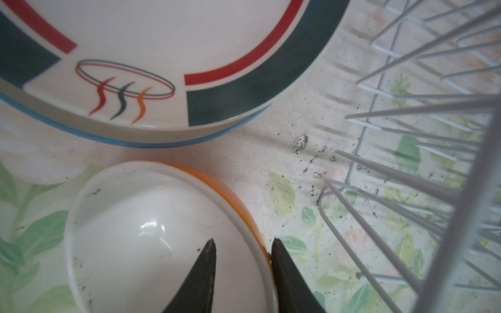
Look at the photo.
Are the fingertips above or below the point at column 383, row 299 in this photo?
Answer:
Above.
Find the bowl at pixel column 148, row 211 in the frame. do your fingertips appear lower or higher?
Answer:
Lower.
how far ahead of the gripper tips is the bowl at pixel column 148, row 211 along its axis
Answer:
Roughly 0.029 m.
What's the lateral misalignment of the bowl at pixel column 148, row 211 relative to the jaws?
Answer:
Left by 0.064 m.
